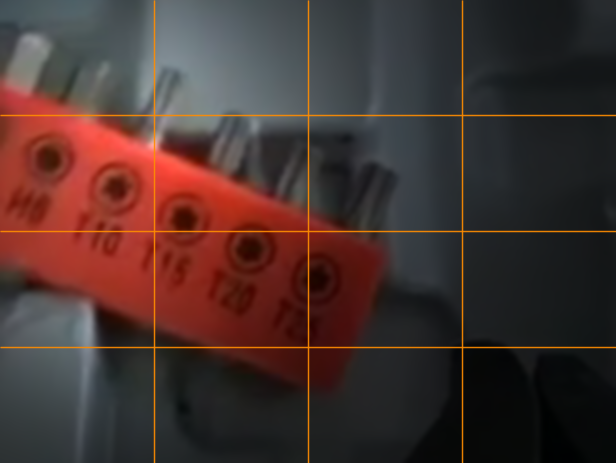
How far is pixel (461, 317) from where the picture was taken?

12.5 cm

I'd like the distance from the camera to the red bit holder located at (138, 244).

11.8 cm

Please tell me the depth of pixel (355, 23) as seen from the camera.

12.9 cm

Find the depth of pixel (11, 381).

11.5 cm

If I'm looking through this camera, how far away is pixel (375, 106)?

12.6 cm

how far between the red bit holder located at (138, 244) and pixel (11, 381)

2.0 cm

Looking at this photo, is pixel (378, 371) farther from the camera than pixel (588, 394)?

yes

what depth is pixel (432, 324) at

12.4 cm

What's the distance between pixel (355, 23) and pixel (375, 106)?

1.2 cm

